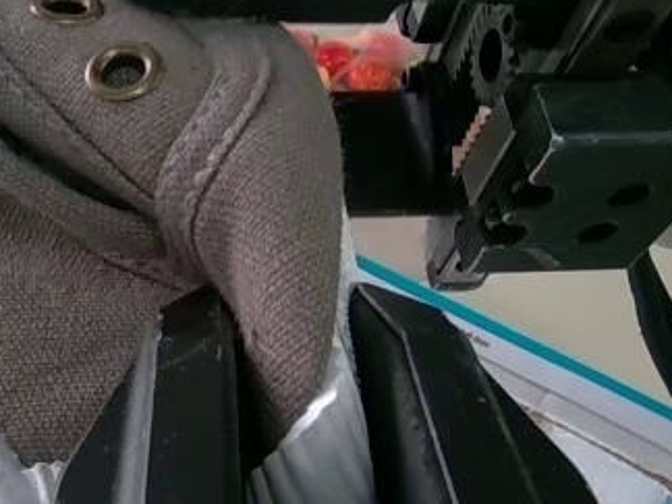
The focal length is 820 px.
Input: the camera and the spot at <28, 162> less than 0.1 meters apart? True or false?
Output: True.
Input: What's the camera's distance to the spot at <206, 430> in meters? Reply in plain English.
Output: Roughly 0.065 meters from the viewpoint.
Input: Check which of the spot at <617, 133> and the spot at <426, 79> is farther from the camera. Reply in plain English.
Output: Looks like the spot at <426, 79>.
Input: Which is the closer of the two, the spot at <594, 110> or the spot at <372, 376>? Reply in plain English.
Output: Going with the spot at <372, 376>.
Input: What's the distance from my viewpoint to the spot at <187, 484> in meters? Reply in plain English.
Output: Somewhere near 0.060 meters.
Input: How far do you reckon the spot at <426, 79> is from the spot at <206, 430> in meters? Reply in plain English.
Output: Approximately 0.096 meters.
